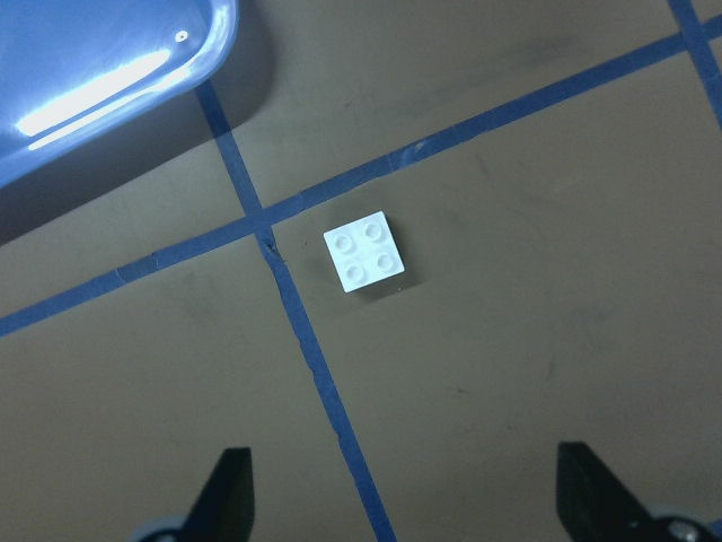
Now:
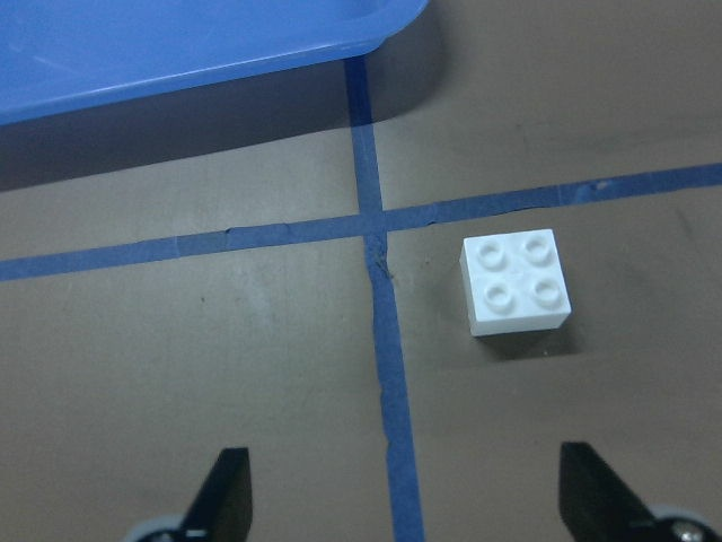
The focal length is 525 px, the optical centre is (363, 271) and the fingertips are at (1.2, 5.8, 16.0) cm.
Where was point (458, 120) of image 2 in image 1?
[298, 110]
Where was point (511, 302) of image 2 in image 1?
[364, 273]
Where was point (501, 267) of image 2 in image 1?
[352, 249]
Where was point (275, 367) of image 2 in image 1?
[226, 346]
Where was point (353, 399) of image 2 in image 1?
[283, 352]
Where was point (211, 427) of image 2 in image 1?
[200, 400]
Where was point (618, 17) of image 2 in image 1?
out of view
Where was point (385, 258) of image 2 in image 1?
[275, 247]
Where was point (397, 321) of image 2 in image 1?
[296, 291]
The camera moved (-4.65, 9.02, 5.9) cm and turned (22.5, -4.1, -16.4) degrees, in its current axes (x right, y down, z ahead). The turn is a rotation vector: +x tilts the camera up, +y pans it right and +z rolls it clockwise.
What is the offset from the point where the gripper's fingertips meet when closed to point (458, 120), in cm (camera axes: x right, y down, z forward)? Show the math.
Match in image 1: (298, 110)
Lens distortion: small
Corrected for the turn = (298, 110) rotated by (-22.5, 4.1, 16.4) degrees = (355, 313)
Disparity in y = 313 − 120 = 193 px
Pixels from centre = 313 − 271 = 42 px
Depth = (focal length × move down − pixels from centre × move ahead) ÷ disparity = (525 × 9.02 − 42 × 5.9) ÷ 193 = (4735.5 − 247.8) ÷ 193 = 4487.7 ÷ 193 = 23.3 cm
Right of the camera = (x − centre x) × depth ÷ focal length = (458 − 363) × 23.3 ÷ 525 = 4.2 cm
Down from the camera = (y − centre y) × depth ÷ focal length = (120 − 271) × 23.3 ÷ 525 = -6.7 cm
From the fingertips = (right, down, depth) − fingertips = (4.2, -6.7, 23.3) − (1.2, 5.8, 16.0) = (3.0, -12.5, 7.3) cm
Between the fingers? no
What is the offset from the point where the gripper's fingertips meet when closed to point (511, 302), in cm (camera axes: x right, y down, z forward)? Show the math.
Match in image 1: (364, 273)
Lens distortion: small
Corrected for the turn = (364, 273) rotated by (-22.5, 4.1, 16.4) degrees = (371, 494)
Disparity in y = 494 − 302 = 192 px
Pixels from centre = 494 − 271 = 223 px
Depth = (focal length × move down − pixels from centre × move ahead) ÷ disparity = (525 × 9.02 − 223 × 5.9) ÷ 192 = (4735.5 − 1315.7) ÷ 192 = 3419.8 ÷ 192 = 17.8 cm
Right of the camera = (x − centre x) × depth ÷ focal length = (511 − 363) × 17.8 ÷ 525 = 5.0 cm
Down from the camera = (y − centre y) × depth ÷ focal length = (302 − 271) × 17.8 ÷ 525 = 1.1 cm
From the fingertips = (right, down, depth) − fingertips = (5.0, 1.1, 17.8) − (1.2, 5.8, 16.0) = (3.8, -4.7, 1.8) cm
Between the fingers? no
